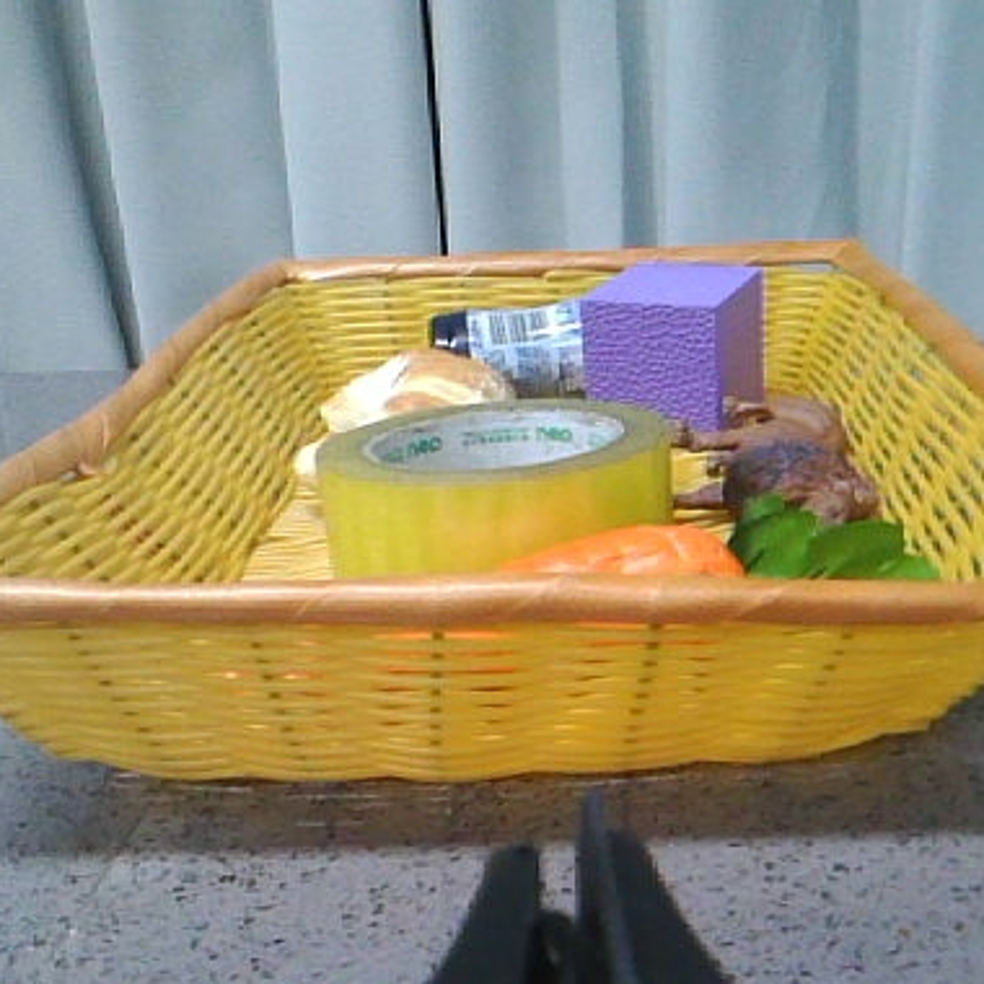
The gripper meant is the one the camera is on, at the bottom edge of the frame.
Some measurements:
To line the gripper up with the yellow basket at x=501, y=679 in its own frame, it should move 14 mm to the left and 46 mm down.
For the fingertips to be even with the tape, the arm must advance 237 mm.
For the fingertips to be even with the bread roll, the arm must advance 379 mm.
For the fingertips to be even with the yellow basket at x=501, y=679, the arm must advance 157 mm.
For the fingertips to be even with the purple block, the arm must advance 417 mm.
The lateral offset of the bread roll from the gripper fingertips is 56 mm to the left.
